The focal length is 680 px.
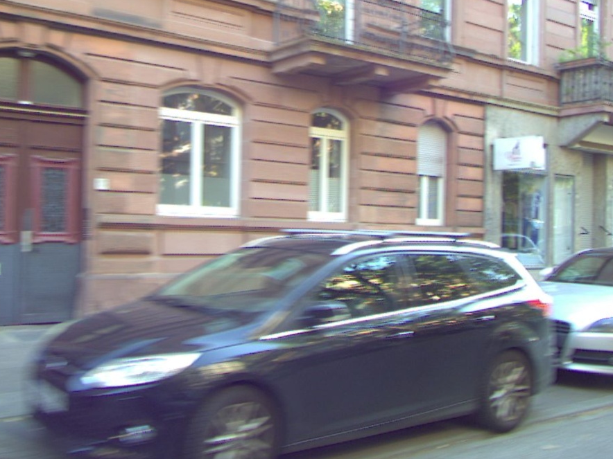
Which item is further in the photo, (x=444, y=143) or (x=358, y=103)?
(x=444, y=143)

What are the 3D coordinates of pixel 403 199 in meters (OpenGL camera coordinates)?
(1.75, 0.56, -13.46)

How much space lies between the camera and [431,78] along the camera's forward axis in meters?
12.4

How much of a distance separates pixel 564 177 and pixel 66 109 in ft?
40.0

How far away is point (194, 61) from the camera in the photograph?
10256mm

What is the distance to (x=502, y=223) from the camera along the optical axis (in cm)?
1714

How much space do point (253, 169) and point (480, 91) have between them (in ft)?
19.7

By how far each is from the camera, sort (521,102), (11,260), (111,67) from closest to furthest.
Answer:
1. (11,260)
2. (111,67)
3. (521,102)

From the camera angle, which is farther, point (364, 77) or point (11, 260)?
point (364, 77)

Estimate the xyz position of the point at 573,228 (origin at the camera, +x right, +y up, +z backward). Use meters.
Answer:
(6.09, 0.03, -17.53)

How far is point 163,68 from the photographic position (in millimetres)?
9846

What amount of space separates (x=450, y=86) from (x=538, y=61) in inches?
132

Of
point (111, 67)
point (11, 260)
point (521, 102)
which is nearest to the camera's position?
point (11, 260)

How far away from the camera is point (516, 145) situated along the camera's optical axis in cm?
1446

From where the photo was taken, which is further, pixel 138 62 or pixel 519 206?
pixel 519 206

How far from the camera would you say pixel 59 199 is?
9.10 metres

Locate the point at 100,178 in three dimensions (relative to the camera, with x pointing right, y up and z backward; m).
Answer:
(-2.87, 0.69, -9.21)

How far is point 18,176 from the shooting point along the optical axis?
28.5ft

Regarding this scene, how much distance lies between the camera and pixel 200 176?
35.3 ft

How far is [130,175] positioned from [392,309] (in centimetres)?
574

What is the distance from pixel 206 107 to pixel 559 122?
8.65m

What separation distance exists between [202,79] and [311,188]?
3.03 metres

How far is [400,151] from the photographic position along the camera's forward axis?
1338 cm
